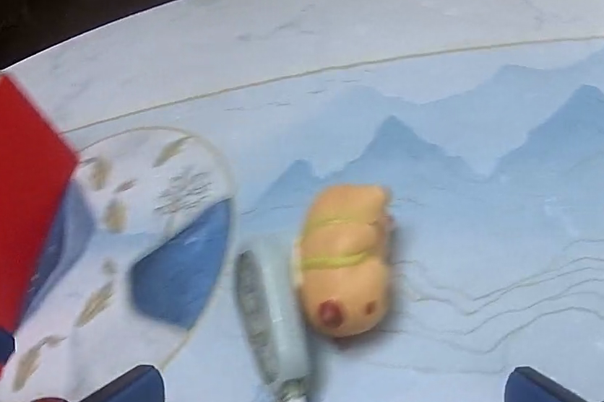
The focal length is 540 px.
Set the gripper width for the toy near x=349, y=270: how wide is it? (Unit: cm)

approx. 4.8 centimeters

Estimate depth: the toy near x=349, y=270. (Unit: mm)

approx. 246 millimeters

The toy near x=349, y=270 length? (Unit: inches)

approx. 3.0 inches

